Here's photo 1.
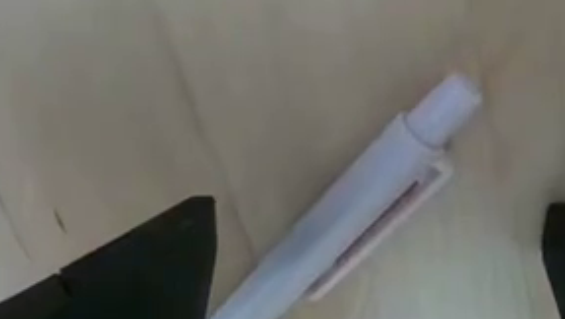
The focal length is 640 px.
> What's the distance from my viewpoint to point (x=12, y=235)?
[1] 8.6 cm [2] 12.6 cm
2
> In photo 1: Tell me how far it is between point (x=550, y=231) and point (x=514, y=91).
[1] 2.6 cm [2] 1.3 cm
1
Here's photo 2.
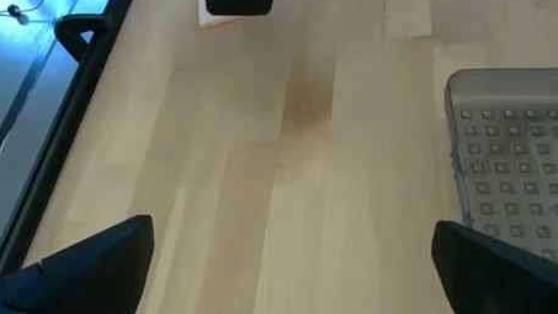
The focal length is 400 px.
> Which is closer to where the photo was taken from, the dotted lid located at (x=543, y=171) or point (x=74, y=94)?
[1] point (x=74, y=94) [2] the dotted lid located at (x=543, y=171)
2
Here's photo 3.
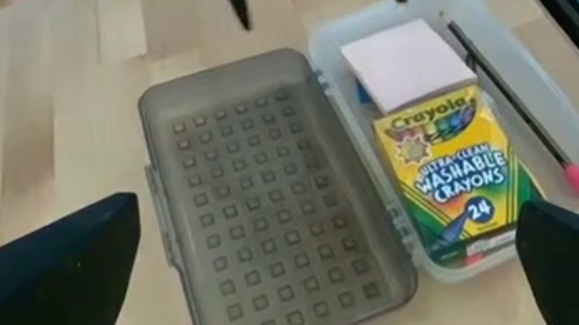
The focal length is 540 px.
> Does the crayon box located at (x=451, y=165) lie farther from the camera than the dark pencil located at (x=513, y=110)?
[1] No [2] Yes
1
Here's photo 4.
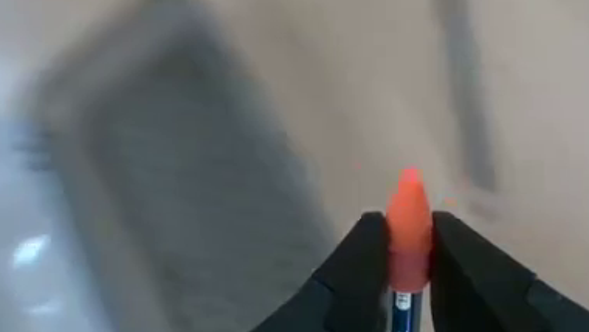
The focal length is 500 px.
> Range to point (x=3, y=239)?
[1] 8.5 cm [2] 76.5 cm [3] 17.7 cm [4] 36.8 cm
4
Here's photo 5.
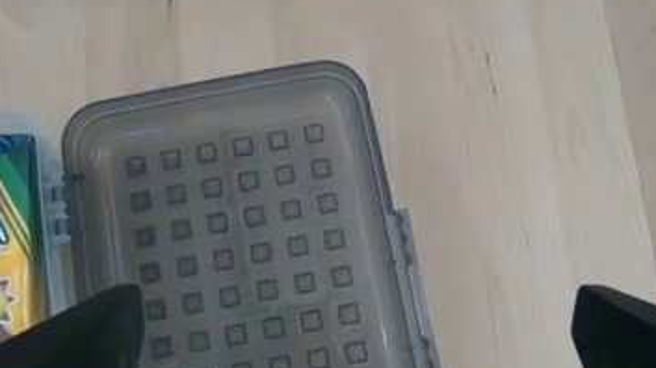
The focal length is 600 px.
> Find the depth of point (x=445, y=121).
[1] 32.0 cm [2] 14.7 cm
1
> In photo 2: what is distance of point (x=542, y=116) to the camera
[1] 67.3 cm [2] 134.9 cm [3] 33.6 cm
3
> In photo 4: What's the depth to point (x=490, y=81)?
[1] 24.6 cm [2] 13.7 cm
1
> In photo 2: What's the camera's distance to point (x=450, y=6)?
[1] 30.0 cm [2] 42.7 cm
2
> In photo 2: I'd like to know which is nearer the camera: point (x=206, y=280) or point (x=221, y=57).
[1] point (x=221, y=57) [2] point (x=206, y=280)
2
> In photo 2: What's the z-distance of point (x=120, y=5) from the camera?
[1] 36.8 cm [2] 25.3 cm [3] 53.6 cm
3
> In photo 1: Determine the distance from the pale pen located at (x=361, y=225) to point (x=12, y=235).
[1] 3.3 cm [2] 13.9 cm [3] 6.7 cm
3
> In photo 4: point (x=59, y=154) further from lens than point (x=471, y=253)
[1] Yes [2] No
1
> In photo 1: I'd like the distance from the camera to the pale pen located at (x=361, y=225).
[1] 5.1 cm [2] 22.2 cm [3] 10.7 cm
3
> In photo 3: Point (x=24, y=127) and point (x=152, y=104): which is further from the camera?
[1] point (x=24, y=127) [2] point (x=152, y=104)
1
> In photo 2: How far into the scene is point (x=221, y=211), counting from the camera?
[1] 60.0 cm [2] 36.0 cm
2
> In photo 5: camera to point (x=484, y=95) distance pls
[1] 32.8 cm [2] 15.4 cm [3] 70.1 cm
1
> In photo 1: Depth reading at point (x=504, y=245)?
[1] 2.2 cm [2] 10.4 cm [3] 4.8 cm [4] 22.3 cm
2
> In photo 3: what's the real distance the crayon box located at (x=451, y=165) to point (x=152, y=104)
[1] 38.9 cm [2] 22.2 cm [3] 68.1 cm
2
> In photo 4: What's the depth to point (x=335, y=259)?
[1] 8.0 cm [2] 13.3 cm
1
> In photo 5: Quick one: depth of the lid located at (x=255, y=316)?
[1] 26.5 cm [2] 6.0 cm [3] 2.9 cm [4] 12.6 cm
1
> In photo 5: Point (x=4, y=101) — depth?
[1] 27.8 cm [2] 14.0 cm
1
